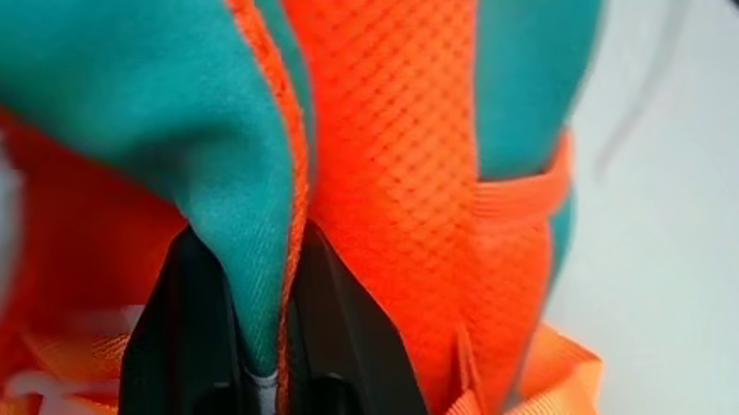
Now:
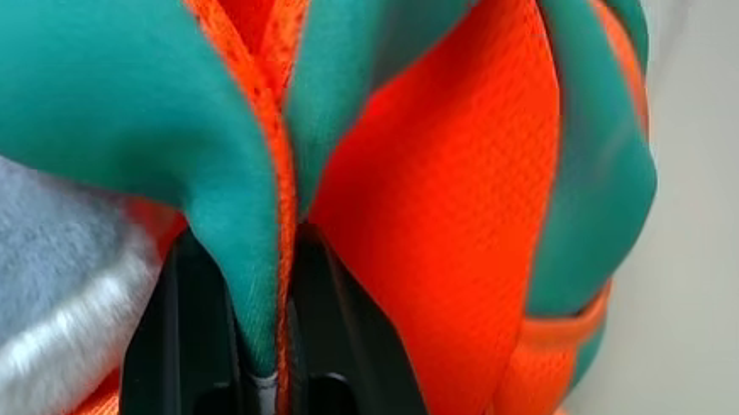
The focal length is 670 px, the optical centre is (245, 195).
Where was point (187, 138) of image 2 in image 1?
moved
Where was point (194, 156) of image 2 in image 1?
moved
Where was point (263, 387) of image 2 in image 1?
moved
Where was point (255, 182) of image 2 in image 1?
moved
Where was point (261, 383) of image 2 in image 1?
moved
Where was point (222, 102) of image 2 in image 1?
moved
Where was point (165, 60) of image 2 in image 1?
moved
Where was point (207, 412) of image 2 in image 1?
on the gripper
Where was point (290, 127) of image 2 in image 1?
moved
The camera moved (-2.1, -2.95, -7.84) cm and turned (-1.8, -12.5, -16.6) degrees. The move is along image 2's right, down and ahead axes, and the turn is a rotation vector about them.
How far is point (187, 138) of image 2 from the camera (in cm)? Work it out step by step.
In image 1: it moved, so can't triangulate
Depth ≈ 9.6 cm
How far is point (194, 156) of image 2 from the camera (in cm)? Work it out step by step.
In image 1: it moved, so can't triangulate
Depth ≈ 9.8 cm
